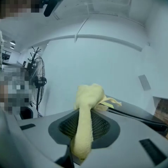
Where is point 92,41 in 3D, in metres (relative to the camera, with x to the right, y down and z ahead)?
(0.161, -0.805, 0.827)

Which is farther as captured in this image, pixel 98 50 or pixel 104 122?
pixel 98 50

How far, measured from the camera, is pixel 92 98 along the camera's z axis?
0.11m

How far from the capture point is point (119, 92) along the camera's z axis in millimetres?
651

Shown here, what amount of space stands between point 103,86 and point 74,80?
464 mm

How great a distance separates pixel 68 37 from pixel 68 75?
3.234 ft

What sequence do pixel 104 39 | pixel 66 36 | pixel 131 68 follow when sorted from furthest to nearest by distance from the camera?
pixel 66 36
pixel 104 39
pixel 131 68

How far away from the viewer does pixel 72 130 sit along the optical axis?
0.07 meters

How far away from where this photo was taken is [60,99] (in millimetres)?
905

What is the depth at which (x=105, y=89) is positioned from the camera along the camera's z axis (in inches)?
28.07

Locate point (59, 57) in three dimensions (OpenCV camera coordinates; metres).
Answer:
(-0.520, -0.570, 1.011)

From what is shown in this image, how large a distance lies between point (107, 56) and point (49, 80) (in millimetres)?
1201

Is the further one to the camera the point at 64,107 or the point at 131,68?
the point at 64,107

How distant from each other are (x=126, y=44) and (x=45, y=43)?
2421 mm

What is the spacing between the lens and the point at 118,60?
68.6 cm

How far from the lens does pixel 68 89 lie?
871 millimetres

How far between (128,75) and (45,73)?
64.74 inches

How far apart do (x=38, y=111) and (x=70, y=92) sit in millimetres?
1198

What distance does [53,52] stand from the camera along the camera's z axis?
110.7 cm

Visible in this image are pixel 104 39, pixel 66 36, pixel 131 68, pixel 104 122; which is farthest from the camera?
pixel 66 36

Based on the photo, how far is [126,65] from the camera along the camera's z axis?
64.4 centimetres

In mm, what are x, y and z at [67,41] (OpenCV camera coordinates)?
(-374, -964, 1000)
